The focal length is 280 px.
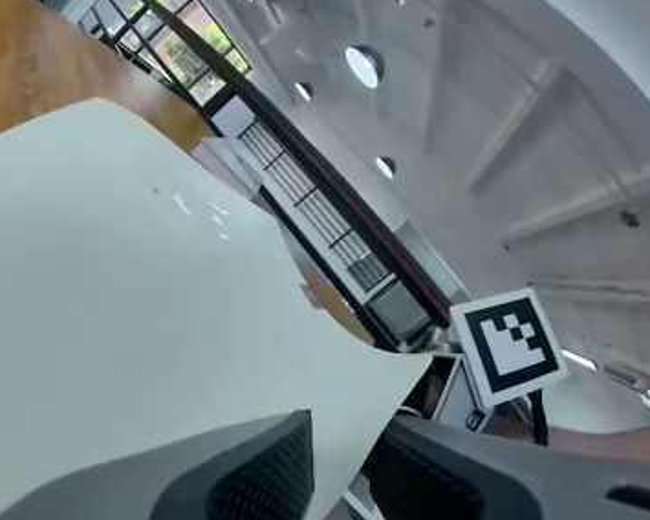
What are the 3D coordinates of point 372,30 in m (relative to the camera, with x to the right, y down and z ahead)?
(0.724, -3.800, 3.785)

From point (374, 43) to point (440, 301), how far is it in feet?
16.581

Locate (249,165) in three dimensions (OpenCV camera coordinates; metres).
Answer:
(-0.208, -0.262, 0.739)

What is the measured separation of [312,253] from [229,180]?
419mm

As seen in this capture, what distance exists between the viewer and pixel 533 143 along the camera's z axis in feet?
10.031

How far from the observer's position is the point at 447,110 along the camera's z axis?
4.062 metres

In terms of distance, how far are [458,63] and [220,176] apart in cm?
411.6

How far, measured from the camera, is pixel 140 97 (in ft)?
1.620

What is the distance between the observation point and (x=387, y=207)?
6.453 metres

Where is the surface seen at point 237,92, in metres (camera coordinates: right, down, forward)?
(-0.363, -0.687, 1.022)

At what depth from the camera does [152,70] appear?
4.532 m

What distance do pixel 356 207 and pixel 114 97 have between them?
69.0 centimetres

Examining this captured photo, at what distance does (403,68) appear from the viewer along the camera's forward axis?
13.346 feet

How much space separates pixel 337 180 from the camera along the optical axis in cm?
89.1

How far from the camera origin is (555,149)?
2.776m

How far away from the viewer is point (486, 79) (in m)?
2.945
